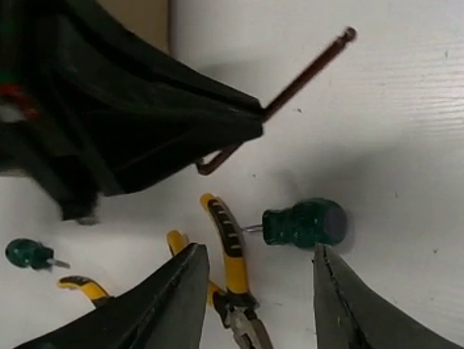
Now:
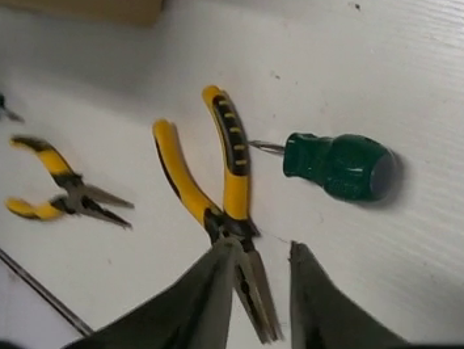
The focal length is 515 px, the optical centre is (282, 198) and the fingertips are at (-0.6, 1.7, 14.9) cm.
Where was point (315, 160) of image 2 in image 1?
[283, 225]
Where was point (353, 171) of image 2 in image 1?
[311, 223]
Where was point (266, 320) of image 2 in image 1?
out of view
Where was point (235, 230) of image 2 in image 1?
[238, 303]
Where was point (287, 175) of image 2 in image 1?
[268, 243]
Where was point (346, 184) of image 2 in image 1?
[308, 234]
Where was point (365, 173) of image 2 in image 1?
[319, 222]
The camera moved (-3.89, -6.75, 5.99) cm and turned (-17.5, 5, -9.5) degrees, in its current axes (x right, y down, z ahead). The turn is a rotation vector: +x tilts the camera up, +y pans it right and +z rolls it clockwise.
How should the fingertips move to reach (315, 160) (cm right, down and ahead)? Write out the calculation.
Match in image 1: (283, 225)
Lens distortion: small
With the camera's turn undone = (283, 225) rotated by (17.5, -5, 9.5) degrees = (246, 61)
Disparity in y = 61 - 160 = -99 px
Pixels from centre = 61 - 198 = -137 px
Depth = (focal length × move down - pixels from centre × move ahead) / disparity = (515 × (-6.75) - (-137) × 5.99) / (-99) = (-3476.25 - (-820.63)) / (-99) = -2655.62 / (-99) = 26.8 cm
Right of the camera = (x - centre x) × depth / focal length = (315 - 282) × 26.8 / 515 = 1.7 cm
Down from the camera = (y - centre y) × depth / focal length = (160 - 198) × 26.8 / 515 = -2.0 cm
From the fingertips = (right, down, depth) - fingertips = (1.7, -2.0, 26.8) - (-0.6, 1.7, 14.9) = (2.3, -3.7, 11.9) cm
Between the fingers? no
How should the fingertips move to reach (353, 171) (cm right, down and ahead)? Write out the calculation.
Match in image 1: (311, 223)
Lens distortion: small
With the camera's turn undone = (311, 223) rotated by (17.5, -5, 9.5) degrees = (275, 64)
Disparity in y = 64 - 171 = -107 px
Pixels from centre = 64 - 198 = -134 px
Depth = (focal length × move down - pixels from centre × move ahead) / disparity = (515 × (-6.75) - (-134) × 5.99) / (-107) = (-3476.25 - (-802.66)) / (-107) = -2673.59 / (-107) = 25.0 cm
Right of the camera = (x - centre x) × depth / focal length = (353 - 282) × 25.0 / 515 = 3.4 cm
Down from the camera = (y - centre y) × depth / focal length = (171 - 198) × 25.0 / 515 = -1.3 cm
From the fingertips = (right, down, depth) - fingertips = (3.4, -1.3, 25.0) - (-0.6, 1.7, 14.9) = (4.0, -3.0, 10.1) cm
Between the fingers? no
